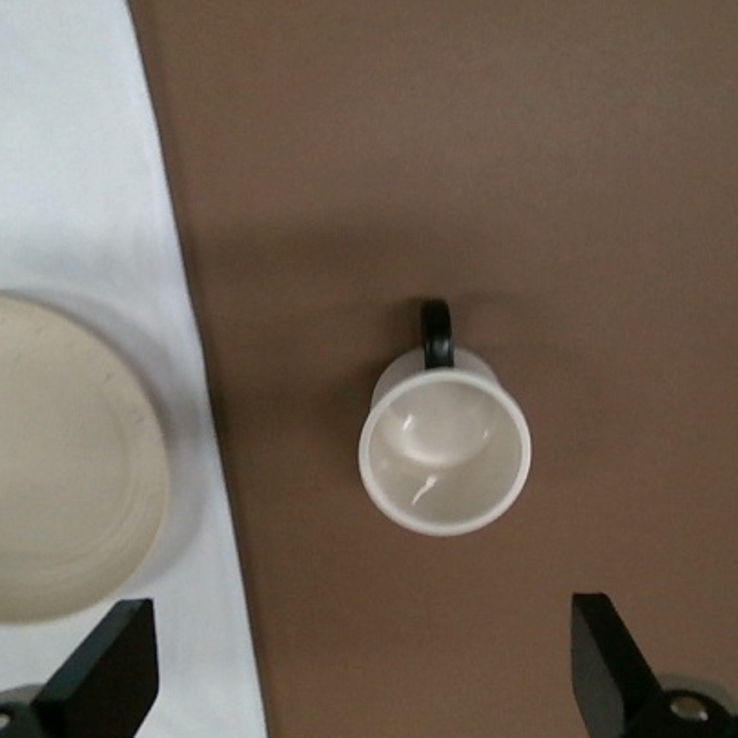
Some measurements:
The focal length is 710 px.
### Gripper aimed at the cup, within 2 cm?
no

### If the hand keeps moving straight where it points, how far until the fingertips are level with the cup? Roughly is fine.
approximately 31 cm

